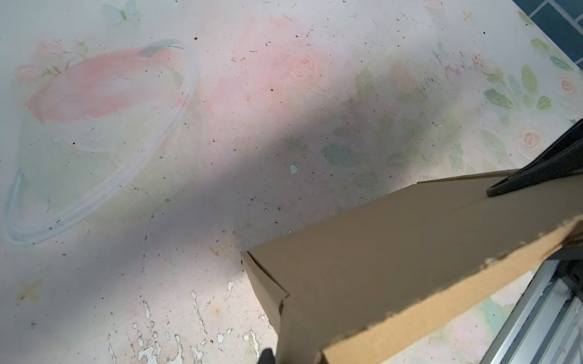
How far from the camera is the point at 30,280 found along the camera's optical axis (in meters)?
0.247

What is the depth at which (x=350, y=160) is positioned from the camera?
0.352m

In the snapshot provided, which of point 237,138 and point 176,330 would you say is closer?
point 176,330

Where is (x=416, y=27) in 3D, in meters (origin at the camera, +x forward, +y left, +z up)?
(0.456, -0.204, 0.233)

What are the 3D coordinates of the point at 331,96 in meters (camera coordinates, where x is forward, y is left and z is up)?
(0.380, -0.055, 0.108)

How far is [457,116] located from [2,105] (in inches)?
22.80

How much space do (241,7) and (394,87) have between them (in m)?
0.248

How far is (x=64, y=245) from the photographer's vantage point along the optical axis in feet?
0.859

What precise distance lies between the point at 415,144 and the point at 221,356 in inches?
13.69

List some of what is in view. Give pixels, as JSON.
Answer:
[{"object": "paper box", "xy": [392, 262]}]

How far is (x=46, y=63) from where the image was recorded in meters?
0.321

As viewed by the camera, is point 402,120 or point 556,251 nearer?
point 556,251

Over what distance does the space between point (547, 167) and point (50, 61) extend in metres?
0.479

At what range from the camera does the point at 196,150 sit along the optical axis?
1.046ft

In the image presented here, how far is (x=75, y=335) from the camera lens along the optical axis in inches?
9.39

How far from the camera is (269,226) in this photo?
0.305 m

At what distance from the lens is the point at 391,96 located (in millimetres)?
400

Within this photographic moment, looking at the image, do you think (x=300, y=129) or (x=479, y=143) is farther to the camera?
(x=479, y=143)
